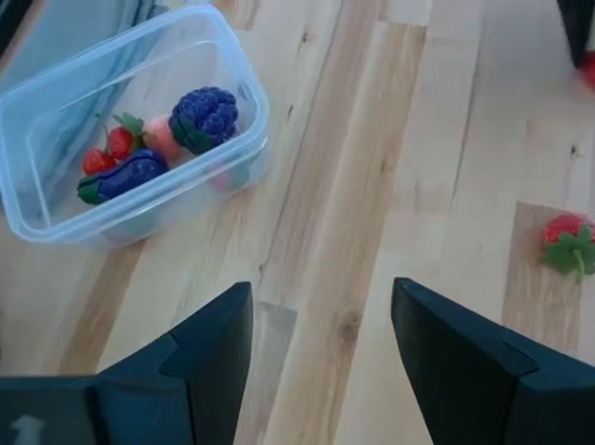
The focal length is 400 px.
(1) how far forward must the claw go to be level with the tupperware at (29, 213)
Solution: 14.3 cm
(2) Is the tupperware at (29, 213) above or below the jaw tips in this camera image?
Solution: Above
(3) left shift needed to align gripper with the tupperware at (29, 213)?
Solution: Yes
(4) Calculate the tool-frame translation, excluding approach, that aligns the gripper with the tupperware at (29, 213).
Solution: Left 17.1 cm / down 2.2 cm
